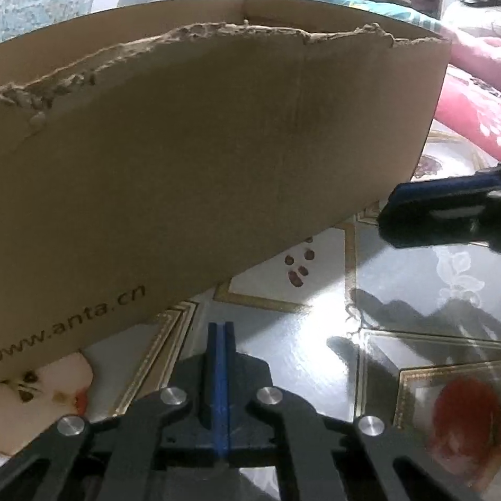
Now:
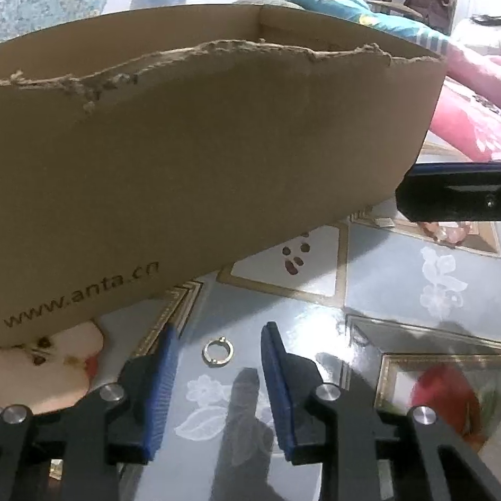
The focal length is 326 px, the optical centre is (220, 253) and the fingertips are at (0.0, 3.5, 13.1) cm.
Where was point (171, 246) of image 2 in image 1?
[157, 266]
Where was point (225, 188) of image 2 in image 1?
[212, 198]
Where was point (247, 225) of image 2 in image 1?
[242, 236]
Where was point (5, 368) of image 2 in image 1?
out of view
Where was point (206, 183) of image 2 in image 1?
[189, 194]
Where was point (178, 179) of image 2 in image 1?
[155, 192]
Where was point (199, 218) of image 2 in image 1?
[186, 234]
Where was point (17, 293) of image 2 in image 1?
out of view
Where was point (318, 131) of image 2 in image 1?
[315, 124]
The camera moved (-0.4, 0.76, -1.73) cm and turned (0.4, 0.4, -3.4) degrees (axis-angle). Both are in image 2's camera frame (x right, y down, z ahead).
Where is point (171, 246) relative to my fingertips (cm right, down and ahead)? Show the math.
In image 1: (157, 266)
Lens distortion: small
Corrected for the turn = (157, 266) rotated by (-0.4, -0.4, 3.4) degrees = (154, 264)
Parallax in y = 264 - 246 = 18 px
Pixels from centre = 264 - 253 = 11 px
Depth = (focal length * move down - pixels from centre * move ahead) / parallax = (326 * 0.76 - 11 * (-1.73)) / 18 = (247.76 - (-19.03)) / 18 = 266.79 / 18 = 14.8 cm
Right of the camera = (x - centre x) * depth / focal length = (171 - 220) * 14.8 / 326 = -2.2 cm
Down from the camera = (y - centre y) * depth / focal length = (246 - 253) * 14.8 / 326 = -0.3 cm
From the fingertips = (right, down, depth) - fingertips = (-2.2, -0.3, 14.8) - (0.0, 3.5, 13.1) = (-2.2, -3.8, 1.7) cm
Would closing now pinch that exact spot? no
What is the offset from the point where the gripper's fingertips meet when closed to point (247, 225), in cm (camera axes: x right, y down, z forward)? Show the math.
In image 1: (242, 236)
Lens distortion: small
Corrected for the turn = (242, 236) rotated by (-0.4, -0.4, 3.4) degrees = (241, 240)
Parallax in y = 240 - 225 = 15 px
Pixels from centre = 240 - 253 = -13 px
Depth = (focal length * move down - pixels from centre * move ahead) / parallax = (326 * 0.76 - (-13) * (-1.73)) / 15 = (247.76 - 22.49) / 15 = 225.27 / 15 = 15.0 cm
Right of the camera = (x - centre x) * depth / focal length = (247 - 220) * 15.0 / 326 = 1.2 cm
Down from the camera = (y - centre y) * depth / focal length = (225 - 253) * 15.0 / 326 = -1.3 cm
From the fingertips = (right, down, depth) - fingertips = (1.2, -1.3, 15.0) - (0.0, 3.5, 13.1) = (1.2, -4.8, 1.9) cm
Would closing now pinch that exact spot? no
